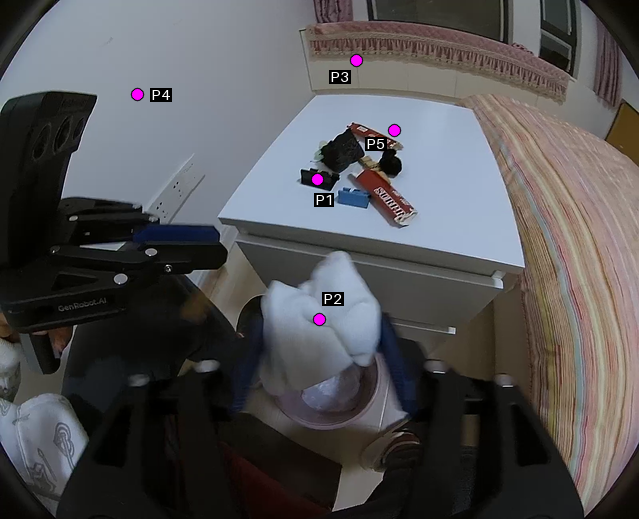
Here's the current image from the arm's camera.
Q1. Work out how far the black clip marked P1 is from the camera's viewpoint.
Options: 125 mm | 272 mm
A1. 272 mm

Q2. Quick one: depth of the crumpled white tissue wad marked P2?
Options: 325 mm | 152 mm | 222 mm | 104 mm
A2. 104 mm

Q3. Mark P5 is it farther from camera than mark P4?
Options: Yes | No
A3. No

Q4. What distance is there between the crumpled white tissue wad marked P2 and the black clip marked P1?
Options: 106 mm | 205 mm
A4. 205 mm

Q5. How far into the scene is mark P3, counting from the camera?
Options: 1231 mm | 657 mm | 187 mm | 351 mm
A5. 1231 mm

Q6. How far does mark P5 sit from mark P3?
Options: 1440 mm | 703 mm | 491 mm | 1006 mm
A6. 1440 mm

